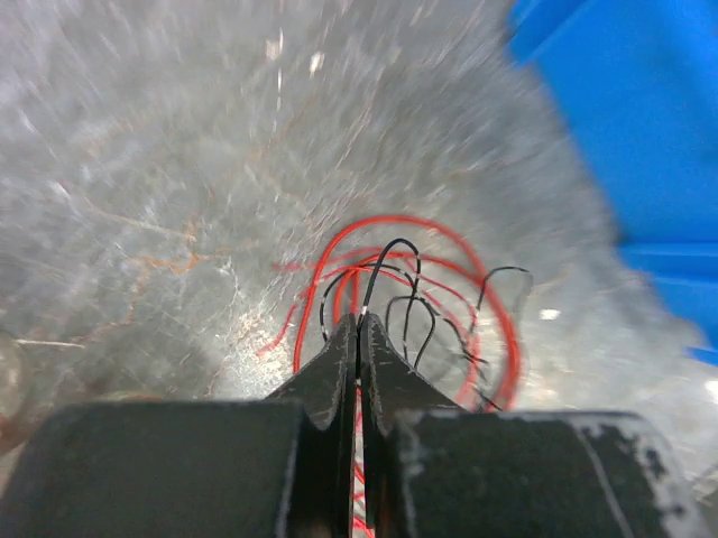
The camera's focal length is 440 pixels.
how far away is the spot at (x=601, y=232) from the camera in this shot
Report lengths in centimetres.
26.5
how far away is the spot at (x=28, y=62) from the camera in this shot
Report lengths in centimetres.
24.0
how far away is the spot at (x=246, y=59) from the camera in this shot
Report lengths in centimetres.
24.7
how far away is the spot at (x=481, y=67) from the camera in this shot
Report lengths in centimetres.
25.5
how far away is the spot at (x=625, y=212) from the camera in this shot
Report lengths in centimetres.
25.0
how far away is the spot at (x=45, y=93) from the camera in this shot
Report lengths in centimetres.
24.2
